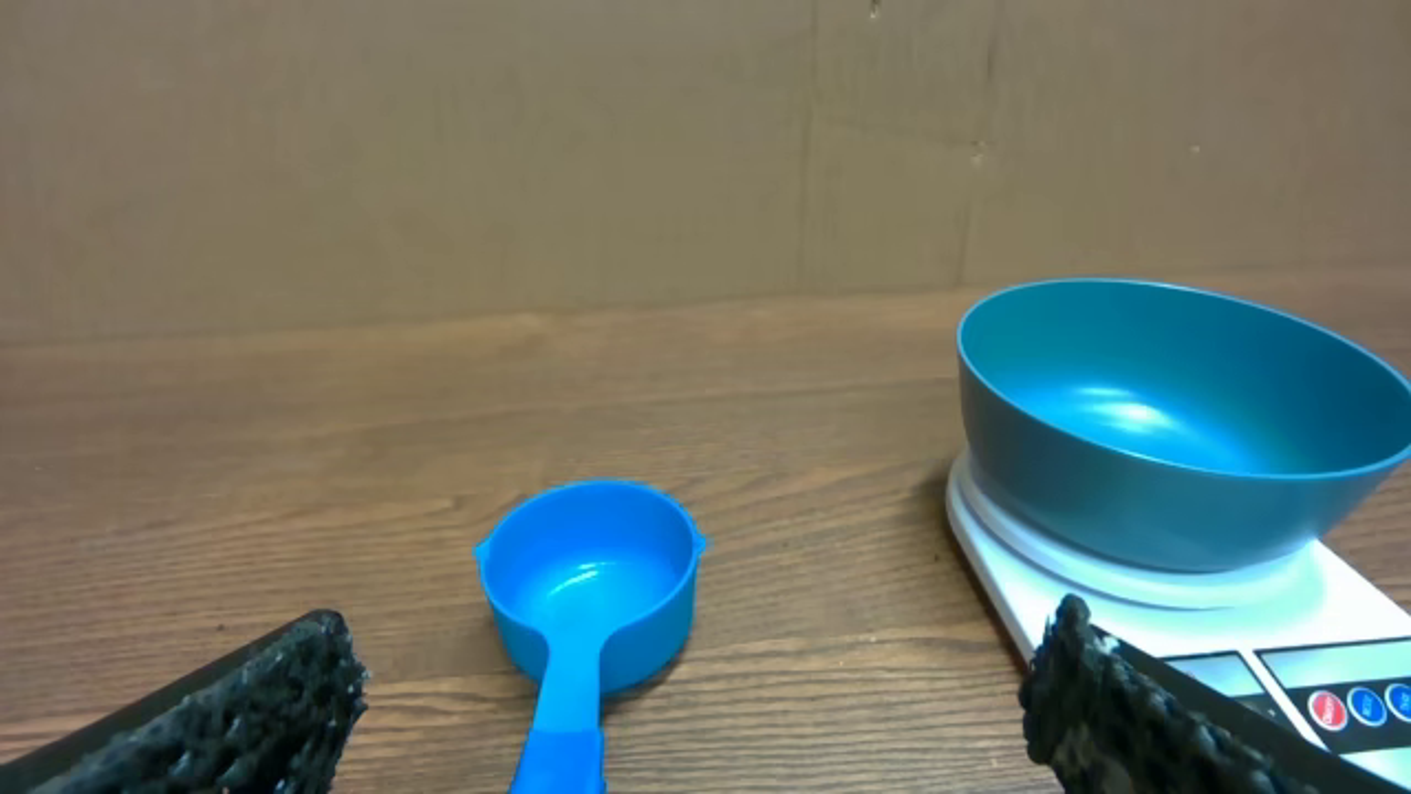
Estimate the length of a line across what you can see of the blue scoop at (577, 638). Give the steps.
True size ≈ 6.9 cm
Edge pixels: (509, 649), (690, 622)
Size in the image = √((690 - 509)² + (649 - 622)²) = 183 px
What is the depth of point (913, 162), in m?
0.592
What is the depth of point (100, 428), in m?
0.466
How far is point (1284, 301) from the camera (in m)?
0.601
